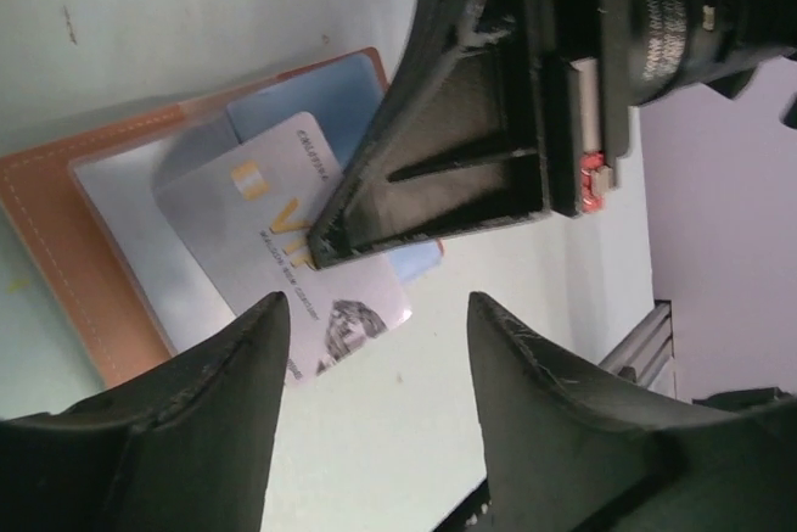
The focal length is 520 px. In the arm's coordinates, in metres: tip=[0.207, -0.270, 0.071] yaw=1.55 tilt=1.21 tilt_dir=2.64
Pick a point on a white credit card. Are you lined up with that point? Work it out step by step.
White credit card: at (241, 206)
Spot straight below the gripper: (240, 301)
Gap right in the image: about -0.017 m
Gap up in the image: about 0.031 m
Image right, in the arm's axes = (cos(yaw), sin(yaw)) = (cos(1.55), sin(1.55)) = (0.021, 1.000)
Image up, in the arm's axes = (-sin(yaw), cos(yaw)) = (-1.000, 0.021)
Move = gap right * image right + gap up * image up = -0.017 * (0.021, 1.000) + 0.031 * (-1.000, 0.021) = (-0.031, -0.016) m
New position = tip + move = (0.207, -0.270) + (-0.031, -0.016) = (0.176, -0.286) m
Distance to move = sqrt((-0.031)^2 + (-0.016)^2) = 0.035 m
Lined up (within 0.02 m)? 0.035 >= 0.02, so no
